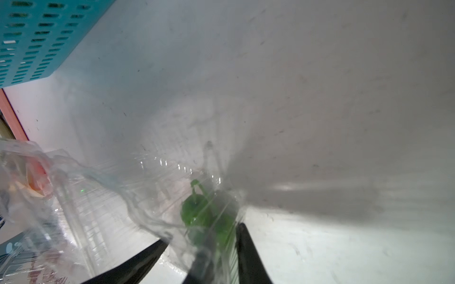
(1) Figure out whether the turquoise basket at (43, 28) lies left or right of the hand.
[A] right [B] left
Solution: [B]
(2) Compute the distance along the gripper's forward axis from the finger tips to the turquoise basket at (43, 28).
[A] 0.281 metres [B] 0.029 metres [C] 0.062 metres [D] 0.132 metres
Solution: [C]
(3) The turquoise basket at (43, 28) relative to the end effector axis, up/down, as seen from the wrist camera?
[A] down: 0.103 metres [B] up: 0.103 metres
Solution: [B]
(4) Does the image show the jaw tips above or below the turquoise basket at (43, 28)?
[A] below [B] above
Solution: [A]
